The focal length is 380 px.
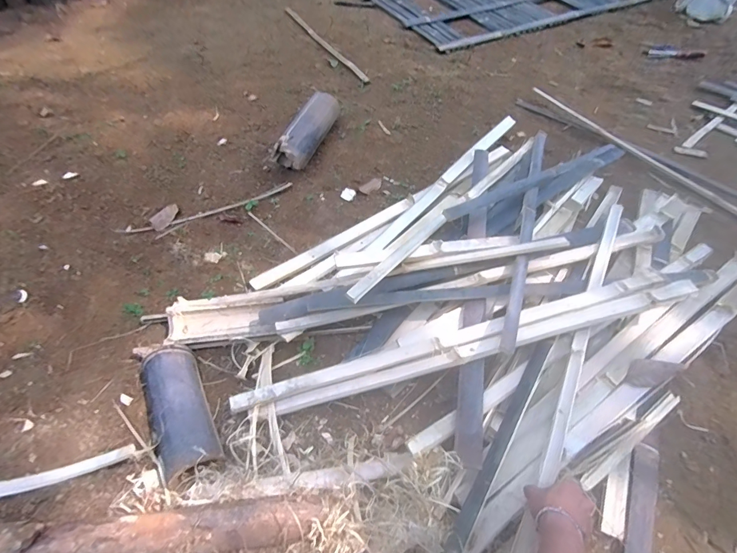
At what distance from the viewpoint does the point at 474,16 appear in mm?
1996

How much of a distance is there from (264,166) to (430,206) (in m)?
0.541

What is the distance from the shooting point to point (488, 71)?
1.650m

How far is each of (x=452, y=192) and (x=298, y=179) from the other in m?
0.466

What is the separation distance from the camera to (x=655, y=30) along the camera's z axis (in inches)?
77.44

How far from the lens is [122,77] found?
146.1cm

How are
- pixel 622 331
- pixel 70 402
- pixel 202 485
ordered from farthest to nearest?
pixel 622 331, pixel 70 402, pixel 202 485

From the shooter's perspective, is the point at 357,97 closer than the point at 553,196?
No

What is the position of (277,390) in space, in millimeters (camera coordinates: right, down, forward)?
(-173, 216, 716)

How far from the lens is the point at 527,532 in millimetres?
583

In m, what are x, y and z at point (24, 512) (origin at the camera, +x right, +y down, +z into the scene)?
(-0.557, 0.383, 0.612)

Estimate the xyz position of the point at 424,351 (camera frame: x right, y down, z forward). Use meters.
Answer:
(0.109, 0.146, 0.734)

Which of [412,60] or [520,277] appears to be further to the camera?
[412,60]

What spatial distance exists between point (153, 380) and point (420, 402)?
1.694 ft

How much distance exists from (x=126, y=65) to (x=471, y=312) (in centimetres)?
165.9

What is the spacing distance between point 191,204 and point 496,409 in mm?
959

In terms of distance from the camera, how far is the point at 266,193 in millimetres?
1123

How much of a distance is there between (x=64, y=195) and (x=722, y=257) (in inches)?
71.04

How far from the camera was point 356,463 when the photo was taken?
67.3 centimetres

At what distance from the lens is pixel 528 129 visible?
1407 millimetres

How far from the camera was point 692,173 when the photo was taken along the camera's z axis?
1.229m

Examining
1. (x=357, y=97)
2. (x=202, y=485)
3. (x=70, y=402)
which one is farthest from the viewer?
(x=357, y=97)
